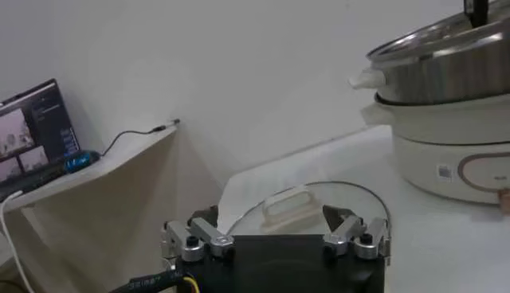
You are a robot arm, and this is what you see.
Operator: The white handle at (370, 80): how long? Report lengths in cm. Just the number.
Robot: 5.2
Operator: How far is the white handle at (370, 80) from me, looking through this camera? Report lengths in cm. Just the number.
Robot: 38.4
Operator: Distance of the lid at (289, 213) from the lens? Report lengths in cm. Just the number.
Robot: 43.2
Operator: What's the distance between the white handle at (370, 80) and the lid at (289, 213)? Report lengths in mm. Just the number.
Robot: 242
